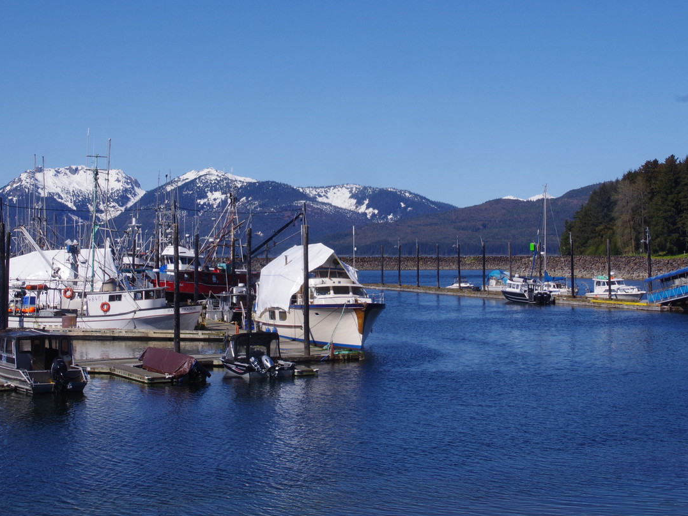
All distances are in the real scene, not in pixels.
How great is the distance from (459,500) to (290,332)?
29.5 m

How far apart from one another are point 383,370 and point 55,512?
23.5 m

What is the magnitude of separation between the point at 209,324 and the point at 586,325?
33148 mm

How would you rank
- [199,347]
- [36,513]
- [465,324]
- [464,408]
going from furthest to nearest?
[465,324] → [199,347] → [464,408] → [36,513]

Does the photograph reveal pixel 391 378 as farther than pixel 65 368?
Yes

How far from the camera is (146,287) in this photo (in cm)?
6015

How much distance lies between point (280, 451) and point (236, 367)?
12106 mm

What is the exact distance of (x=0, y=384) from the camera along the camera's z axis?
33.3 metres

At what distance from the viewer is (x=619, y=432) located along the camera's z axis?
90.1 ft

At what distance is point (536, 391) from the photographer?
3578 centimetres

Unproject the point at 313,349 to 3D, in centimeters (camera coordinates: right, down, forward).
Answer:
(-182, 540, 4472)

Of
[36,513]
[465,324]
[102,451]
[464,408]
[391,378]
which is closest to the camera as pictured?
[36,513]

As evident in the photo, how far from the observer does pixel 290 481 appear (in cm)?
2222

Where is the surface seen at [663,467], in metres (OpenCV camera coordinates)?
(9.80, 6.42, 23.14)

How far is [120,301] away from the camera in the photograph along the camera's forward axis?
5552 cm

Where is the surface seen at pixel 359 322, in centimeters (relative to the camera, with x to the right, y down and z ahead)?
(94, 380, 4463)

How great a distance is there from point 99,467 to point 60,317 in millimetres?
33808

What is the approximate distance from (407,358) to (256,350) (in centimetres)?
1242

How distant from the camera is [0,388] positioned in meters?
33.2

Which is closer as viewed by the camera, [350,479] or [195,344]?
[350,479]

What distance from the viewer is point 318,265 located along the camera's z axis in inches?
1848

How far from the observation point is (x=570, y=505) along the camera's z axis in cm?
1989
